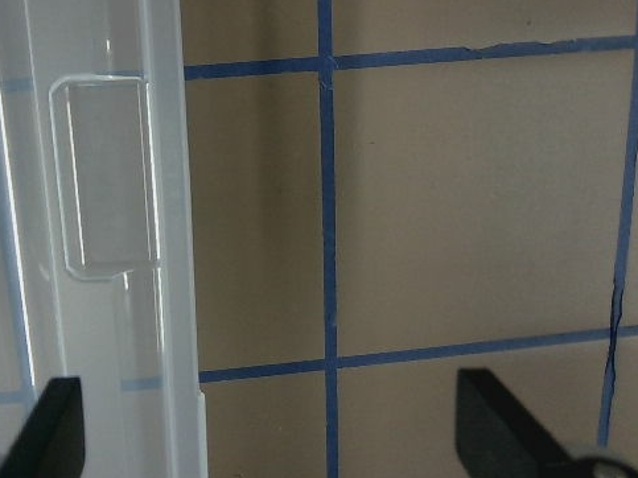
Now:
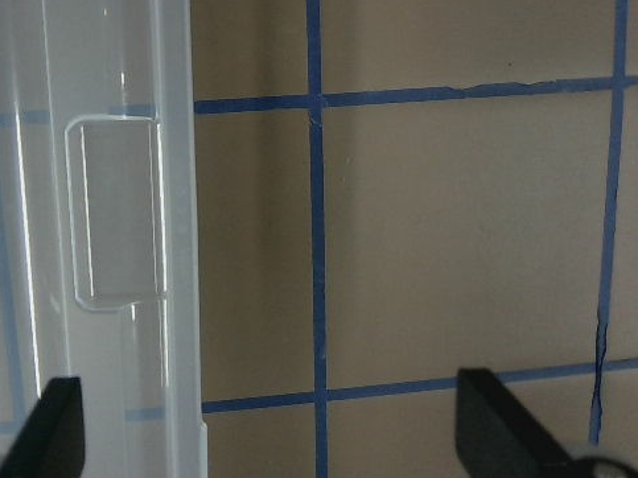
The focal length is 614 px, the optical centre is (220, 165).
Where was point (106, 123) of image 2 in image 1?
[92, 83]
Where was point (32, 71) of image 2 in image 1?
[12, 31]
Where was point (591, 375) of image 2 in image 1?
[605, 341]
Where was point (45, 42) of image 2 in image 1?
[25, 0]
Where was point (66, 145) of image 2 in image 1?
[51, 110]
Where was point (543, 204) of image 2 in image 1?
[558, 167]
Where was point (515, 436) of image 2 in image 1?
on the gripper
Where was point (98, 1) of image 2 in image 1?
out of view
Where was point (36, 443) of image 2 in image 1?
on the gripper
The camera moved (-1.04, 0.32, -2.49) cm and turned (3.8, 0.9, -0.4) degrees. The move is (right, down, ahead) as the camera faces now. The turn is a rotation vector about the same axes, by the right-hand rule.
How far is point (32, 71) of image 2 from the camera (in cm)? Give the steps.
Match in image 1: (12, 31)
Lens distortion: small
With the camera's turn undone = (12, 31) rotated by (-3.8, -0.9, 0.4) degrees = (5, 71)
Shift in x = 5 - 32 = -27 px
Pixels from centre = 5 - 220 = -215 px
Depth = (focal length × move right - pixels from centre × move ahead) / shift = (614 × (-1.04) - (-215) × (-2.49)) / (-27) = (-638.56 - 535.35) / (-27) = -1173.91 / (-27) = 43.5 cm
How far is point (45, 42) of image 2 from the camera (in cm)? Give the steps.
Match in image 1: (25, 0)
Lens distortion: small
With the camera's turn undone = (25, 0) rotated by (-3.8, -0.9, 0.4) degrees = (18, 41)
Shift in x = 18 - 45 = -27 px
Pixels from centre = 18 - 220 = -202 px
Depth = (focal length × move right - pixels from centre × move ahead) / shift = (614 × (-1.04) - (-202) × (-2.49)) / (-27) = (-638.56 - 502.98) / (-27) = -1141.54 / (-27) = 42.3 cm
